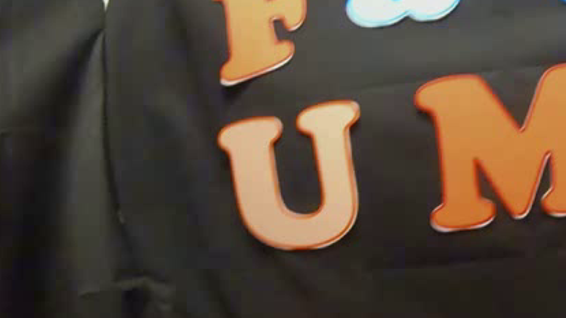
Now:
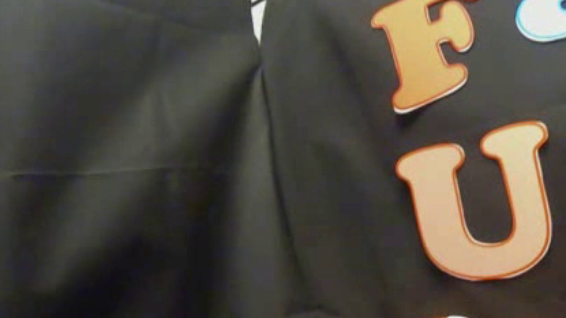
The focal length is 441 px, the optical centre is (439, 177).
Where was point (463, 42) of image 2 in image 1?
[294, 21]
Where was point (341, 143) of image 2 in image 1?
[171, 111]
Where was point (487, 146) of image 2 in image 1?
[302, 122]
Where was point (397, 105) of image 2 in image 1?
[224, 77]
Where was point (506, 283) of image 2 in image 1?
[316, 253]
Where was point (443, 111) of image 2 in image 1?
[267, 85]
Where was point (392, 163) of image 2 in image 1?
[215, 132]
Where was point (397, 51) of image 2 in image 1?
[232, 24]
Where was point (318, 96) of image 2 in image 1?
[154, 64]
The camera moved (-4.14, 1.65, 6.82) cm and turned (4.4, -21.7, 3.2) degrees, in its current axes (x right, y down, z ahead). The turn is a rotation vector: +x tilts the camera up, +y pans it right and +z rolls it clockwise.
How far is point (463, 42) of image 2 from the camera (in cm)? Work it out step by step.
Same point in image 1: (294, 21)
Lens distortion: too large to triangulate
Estimated depth ≈ 88.8 cm
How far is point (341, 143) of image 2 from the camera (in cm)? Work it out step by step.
Same point in image 1: (171, 111)
Lens distortion: too large to triangulate
Estimated depth ≈ 98.7 cm
